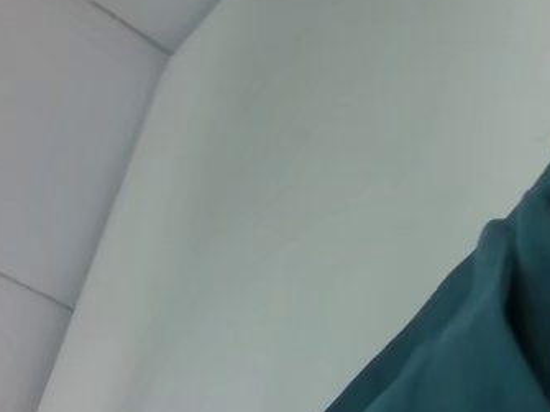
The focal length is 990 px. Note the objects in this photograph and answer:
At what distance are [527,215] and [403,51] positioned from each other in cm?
30.1

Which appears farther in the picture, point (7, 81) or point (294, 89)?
point (7, 81)

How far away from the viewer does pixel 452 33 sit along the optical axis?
59.6 centimetres

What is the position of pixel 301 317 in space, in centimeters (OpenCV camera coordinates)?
(1.5, 6.5, 57.7)

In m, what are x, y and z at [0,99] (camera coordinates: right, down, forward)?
(-0.303, -0.117, 1.146)

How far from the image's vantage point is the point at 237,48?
104.0cm

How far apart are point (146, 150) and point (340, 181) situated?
1.862ft

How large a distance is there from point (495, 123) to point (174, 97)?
71.6cm

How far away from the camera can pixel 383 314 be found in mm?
496

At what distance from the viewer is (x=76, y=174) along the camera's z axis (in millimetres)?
1170

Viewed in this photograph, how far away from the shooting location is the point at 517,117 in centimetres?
48.2

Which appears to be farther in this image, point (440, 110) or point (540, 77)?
point (440, 110)

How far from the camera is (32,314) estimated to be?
1.07 meters

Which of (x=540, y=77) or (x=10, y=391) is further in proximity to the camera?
(x=10, y=391)

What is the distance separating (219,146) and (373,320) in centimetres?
43.4

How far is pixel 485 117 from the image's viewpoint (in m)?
0.51

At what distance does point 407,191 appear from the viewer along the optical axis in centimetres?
54.1

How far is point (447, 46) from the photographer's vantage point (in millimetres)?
594

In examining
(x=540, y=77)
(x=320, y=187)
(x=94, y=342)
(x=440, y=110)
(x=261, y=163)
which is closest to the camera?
(x=540, y=77)

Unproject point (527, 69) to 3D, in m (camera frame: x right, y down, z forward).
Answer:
(0.126, -0.068, 0.496)

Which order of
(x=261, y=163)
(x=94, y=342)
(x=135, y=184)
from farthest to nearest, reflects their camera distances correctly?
(x=135, y=184)
(x=94, y=342)
(x=261, y=163)

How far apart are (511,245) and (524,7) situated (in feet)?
0.66

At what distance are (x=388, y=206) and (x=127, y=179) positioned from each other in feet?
2.21
